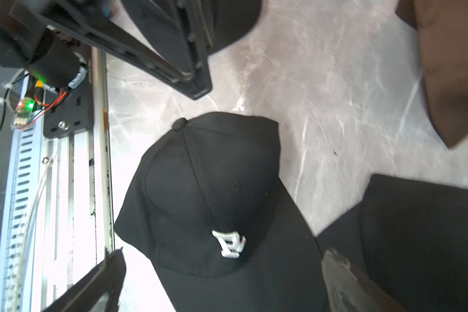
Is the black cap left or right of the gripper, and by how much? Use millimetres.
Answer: left by 12
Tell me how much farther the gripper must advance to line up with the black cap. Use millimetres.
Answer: 61
